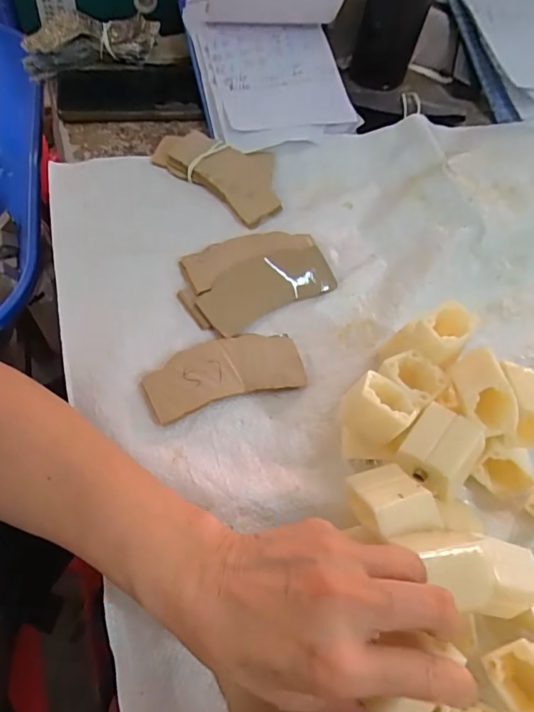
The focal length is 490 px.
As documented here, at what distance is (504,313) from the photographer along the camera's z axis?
430 millimetres

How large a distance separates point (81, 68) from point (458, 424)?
0.529 m

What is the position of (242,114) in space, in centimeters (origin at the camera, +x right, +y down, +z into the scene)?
(-2.6, -23.3, 48.7)

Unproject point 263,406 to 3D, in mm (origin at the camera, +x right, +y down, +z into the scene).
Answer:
(-4, 36, 346)

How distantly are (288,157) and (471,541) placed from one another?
1.239 ft

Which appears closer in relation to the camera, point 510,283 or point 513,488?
point 513,488

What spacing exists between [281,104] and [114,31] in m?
0.200

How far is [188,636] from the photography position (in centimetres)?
20.9

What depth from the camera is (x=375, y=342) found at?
377 millimetres

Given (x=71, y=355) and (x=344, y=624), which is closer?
(x=344, y=624)

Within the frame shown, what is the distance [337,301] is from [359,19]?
0.377 meters

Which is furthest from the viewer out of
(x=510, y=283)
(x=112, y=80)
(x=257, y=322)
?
(x=112, y=80)

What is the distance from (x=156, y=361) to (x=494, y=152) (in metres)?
0.403

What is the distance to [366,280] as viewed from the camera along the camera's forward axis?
1.370 feet

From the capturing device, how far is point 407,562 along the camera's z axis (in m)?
0.220

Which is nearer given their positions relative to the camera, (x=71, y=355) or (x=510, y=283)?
(x=71, y=355)

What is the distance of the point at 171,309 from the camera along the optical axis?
0.380m

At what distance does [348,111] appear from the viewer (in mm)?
506

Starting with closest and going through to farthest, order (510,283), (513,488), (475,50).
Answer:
(513,488)
(510,283)
(475,50)

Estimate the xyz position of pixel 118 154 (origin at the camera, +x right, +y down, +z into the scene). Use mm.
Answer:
(-143, -191, 464)

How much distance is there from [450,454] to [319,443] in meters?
0.091

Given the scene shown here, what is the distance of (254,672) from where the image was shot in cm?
19.5

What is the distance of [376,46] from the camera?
604 mm
